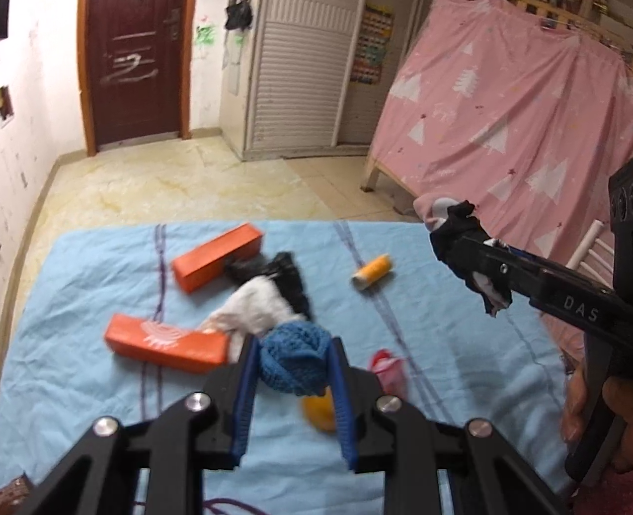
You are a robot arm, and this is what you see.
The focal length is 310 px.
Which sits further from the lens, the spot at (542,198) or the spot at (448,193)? the spot at (448,193)
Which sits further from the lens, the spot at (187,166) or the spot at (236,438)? the spot at (187,166)
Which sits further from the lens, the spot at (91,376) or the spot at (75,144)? the spot at (75,144)
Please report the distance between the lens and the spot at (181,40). approximately 1.75 meters
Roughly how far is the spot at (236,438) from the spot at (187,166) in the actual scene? approximately 2.18 meters
